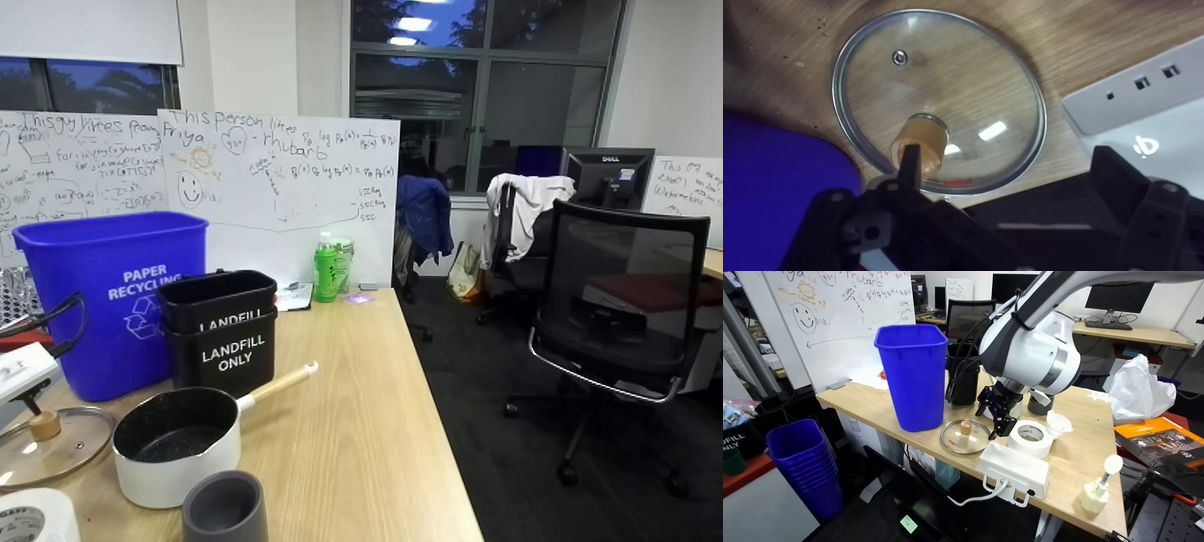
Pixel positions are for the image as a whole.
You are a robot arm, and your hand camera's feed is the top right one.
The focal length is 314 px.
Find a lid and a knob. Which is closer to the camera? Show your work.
Lid: at (949, 82), depth ≈ 23.2 cm
Knob: at (928, 133), depth ≈ 20.8 cm
Compare the depths: 20.8 < 23.2
Answer: knob
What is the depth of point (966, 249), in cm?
7.9
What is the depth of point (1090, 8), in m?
0.18
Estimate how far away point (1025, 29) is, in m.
0.20
